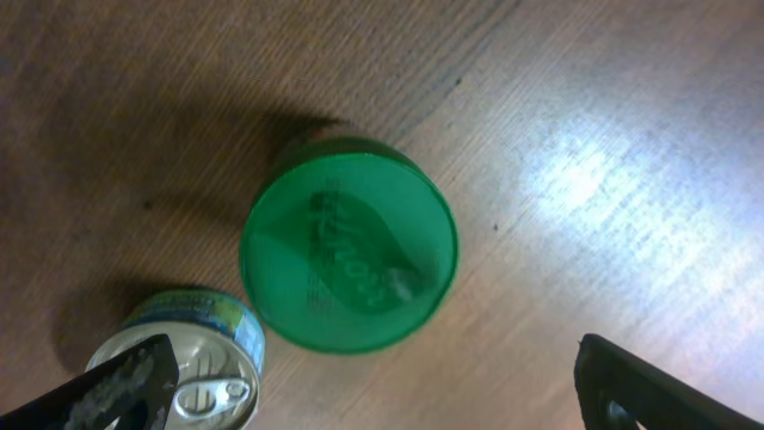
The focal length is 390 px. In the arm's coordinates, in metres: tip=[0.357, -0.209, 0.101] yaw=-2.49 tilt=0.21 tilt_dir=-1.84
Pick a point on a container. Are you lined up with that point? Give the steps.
Container: pixel (351, 243)
Where the gripper would land: (363, 299)
Offset right in the picture ≈ -0.003 m
Offset up in the picture ≈ 0.019 m
Picture right, in the arm's axes = (cos(yaw), sin(yaw)) = (cos(-2.49), sin(-2.49)) = (-0.795, -0.606)
Picture up, in the arm's axes = (-sin(yaw), cos(yaw)) = (0.606, -0.795)
Move = offset right × picture right + offset up × picture up = -0.003 × (-0.795, -0.606) + 0.019 × (0.606, -0.795) = (0.014, -0.013) m
Goal = tip + move = (0.357, -0.209) + (0.014, -0.013) = (0.371, -0.222) m
Length of the move = √(0.014² + (-0.013)²) = 0.019 m
Lined up (within 0.02 m)? 0.019 < 0.02, so yes
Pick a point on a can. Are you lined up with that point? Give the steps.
Can: pixel (210, 326)
Where the gripper would land: (363, 299)
Offset right in the picture ≈ -0.062 m
Offset up in the picture ≈ -0.038 m
Picture right, in the arm's axes = (cos(yaw), sin(yaw)) = (cos(-2.49), sin(-2.49)) = (-0.795, -0.606)
Picture up, in the arm's axes = (-sin(yaw), cos(yaw)) = (0.606, -0.795)
Move = offset right × picture right + offset up × picture up = -0.062 × (-0.795, -0.606) + (-0.038) × (0.606, -0.795) = (0.026, 0.068) m
Goal = tip + move = (0.357, -0.209) + (0.026, 0.068) = (0.383, -0.141) m
Length of the move = √(0.026² + 0.068²) = 0.073 m
Lined up (within 0.02 m)? 0.073 ≥ 0.02, so no
